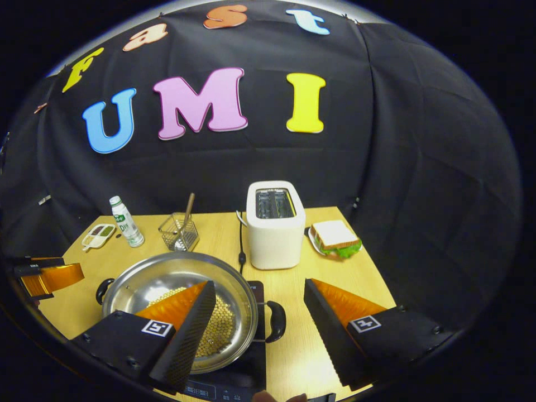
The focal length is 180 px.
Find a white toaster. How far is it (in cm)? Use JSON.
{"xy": [274, 208], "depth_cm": 41.0}
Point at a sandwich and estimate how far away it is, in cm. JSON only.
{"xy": [336, 242], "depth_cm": 42.8}
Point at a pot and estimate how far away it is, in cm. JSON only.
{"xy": [180, 268], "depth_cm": 31.3}
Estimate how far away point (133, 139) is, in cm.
61.4
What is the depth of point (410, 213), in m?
0.609
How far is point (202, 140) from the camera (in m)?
0.673
